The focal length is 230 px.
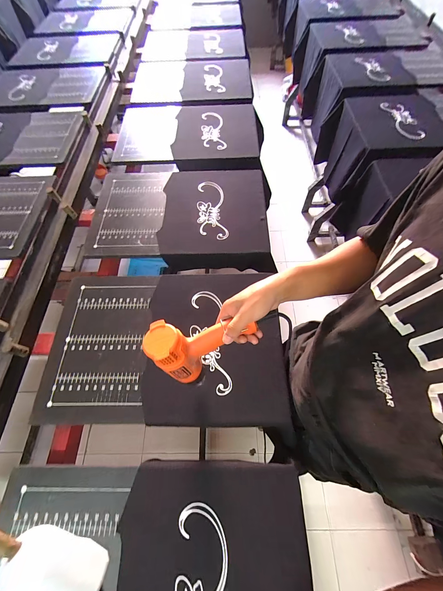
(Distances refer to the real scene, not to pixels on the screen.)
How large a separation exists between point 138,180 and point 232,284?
2.010ft

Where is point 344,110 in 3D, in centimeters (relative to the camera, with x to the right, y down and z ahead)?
(65.2, -96.8, 131.4)

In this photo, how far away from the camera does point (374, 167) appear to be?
1.047 metres

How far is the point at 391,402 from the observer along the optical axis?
0.823ft

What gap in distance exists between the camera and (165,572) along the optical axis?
0.383 meters

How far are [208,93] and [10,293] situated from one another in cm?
129.7

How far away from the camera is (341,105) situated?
129.5 cm

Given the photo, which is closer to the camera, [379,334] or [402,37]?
[379,334]

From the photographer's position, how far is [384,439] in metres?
0.255

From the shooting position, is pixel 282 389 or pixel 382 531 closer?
pixel 282 389

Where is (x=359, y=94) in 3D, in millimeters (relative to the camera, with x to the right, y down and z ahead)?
(714, -1030, 1294)

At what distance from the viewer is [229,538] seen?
41.5 cm

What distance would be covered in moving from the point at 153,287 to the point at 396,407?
60.9 centimetres

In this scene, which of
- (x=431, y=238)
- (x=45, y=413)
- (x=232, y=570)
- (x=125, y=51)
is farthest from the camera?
(x=125, y=51)

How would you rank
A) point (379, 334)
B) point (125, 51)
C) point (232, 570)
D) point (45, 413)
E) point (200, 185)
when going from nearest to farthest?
point (379, 334) < point (232, 570) < point (45, 413) < point (200, 185) < point (125, 51)

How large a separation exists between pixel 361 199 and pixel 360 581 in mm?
1695

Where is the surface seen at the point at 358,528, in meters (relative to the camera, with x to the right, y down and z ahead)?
(0.659, 1.125, 1.053)

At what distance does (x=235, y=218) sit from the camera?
0.821 metres

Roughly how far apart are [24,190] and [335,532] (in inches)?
81.37

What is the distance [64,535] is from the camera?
16.0 cm

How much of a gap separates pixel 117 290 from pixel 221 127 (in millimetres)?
915

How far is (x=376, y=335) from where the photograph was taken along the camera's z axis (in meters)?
0.275
